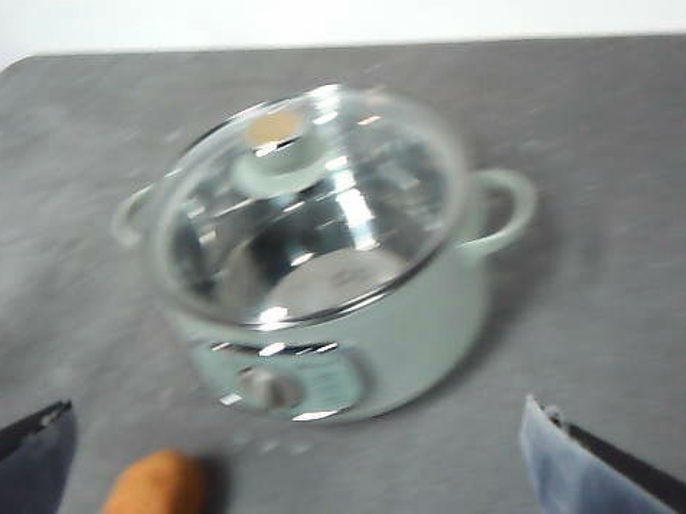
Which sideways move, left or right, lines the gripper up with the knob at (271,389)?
left
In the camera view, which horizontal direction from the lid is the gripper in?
right
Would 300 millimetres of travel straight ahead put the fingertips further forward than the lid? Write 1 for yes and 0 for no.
0
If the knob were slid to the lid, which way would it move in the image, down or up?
up
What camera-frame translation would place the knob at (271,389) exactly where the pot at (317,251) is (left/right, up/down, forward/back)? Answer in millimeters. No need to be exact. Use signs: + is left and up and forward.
-30, +99, +167
